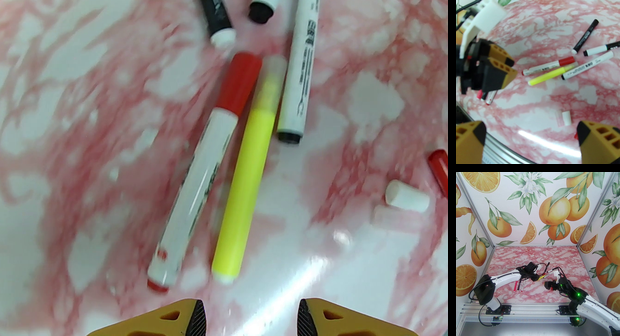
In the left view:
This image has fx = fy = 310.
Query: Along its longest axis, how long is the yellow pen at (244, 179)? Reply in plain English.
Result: About 13.2 centimeters.
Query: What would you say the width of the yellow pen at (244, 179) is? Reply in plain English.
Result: Probably around 1.5 centimeters.
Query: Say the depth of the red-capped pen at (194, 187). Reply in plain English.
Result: Estimated at 16.1 centimeters.
